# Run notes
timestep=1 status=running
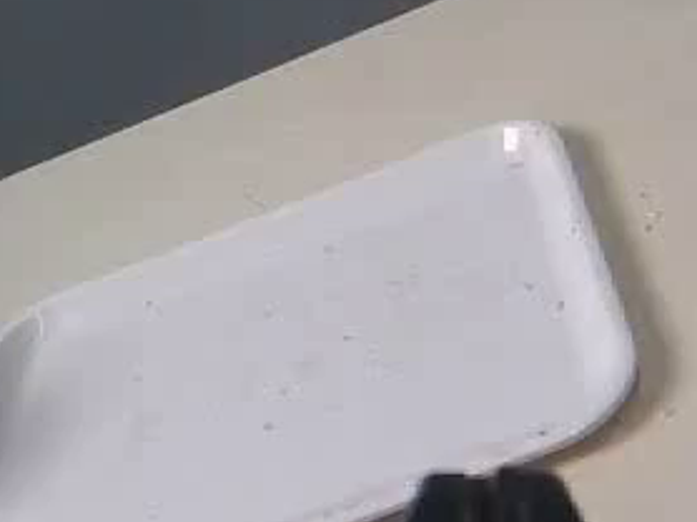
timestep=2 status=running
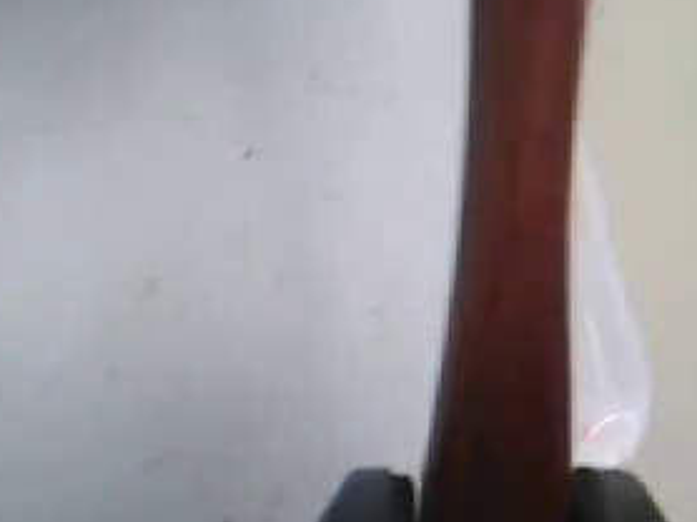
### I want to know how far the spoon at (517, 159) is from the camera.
Around 0.099 m

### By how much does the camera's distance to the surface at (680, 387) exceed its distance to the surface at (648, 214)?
Around 0.058 m

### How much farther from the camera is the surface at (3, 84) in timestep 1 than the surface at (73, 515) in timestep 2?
0.635 m

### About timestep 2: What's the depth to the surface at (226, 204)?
Around 0.223 m

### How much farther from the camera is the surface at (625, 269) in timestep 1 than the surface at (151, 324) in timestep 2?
0.222 m

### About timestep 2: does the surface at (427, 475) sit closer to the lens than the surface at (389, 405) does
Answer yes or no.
Yes

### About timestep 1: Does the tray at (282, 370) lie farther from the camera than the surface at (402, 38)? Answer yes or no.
No

